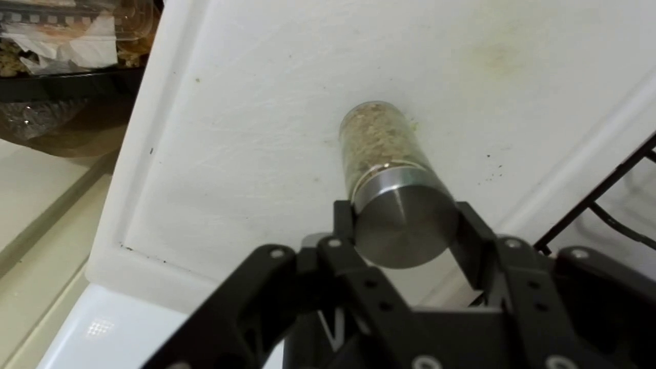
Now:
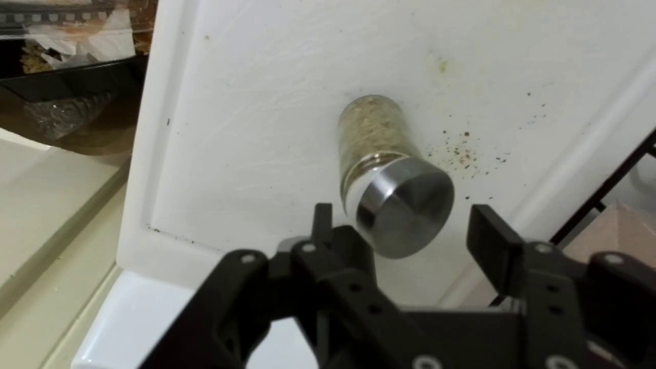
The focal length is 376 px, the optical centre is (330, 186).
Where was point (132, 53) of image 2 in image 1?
[114, 61]
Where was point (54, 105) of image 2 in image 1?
[28, 107]
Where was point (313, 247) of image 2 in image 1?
on the gripper
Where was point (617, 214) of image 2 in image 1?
hidden
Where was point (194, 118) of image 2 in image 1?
[177, 150]
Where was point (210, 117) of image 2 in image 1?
[194, 150]
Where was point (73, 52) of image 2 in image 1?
[52, 56]
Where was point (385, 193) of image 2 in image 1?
moved
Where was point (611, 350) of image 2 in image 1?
on the gripper
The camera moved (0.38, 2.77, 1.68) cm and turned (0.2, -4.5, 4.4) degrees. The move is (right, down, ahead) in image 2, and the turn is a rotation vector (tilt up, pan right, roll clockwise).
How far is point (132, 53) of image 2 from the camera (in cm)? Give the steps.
Same point in image 1: (114, 61)
Lens distortion: small
With the camera's turn undone = (114, 61) rotated by (-0.2, 4.5, -4.4) degrees = (143, 83)
Disparity in y = 83 − 53 = 30 px
Pixels from centre = 83 − 186 = -103 px
Depth = (focal length × move down − pixels from centre × move ahead) / disparity = (376 × 2.77 − (-103) × 1.68) / 30 = (1041.52 − (-173.04)) / 30 = 1214.56 / 30 = 40.5 cm
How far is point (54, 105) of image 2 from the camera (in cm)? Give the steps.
Same point in image 1: (28, 107)
Lens distortion: small
With the camera's turn undone = (28, 107) rotated by (-0.2, 4.5, -4.4) degrees = (69, 134)
Disparity in y = 134 − 105 = 29 px
Pixels from centre = 134 − 186 = -52 px
Depth = (focal length × move down − pixels from centre × move ahead) / disparity = (376 × 2.77 − (-52) × 1.68) / 29 = (1041.52 − (-87.36)) / 29 = 1128.88 / 29 = 38.9 cm
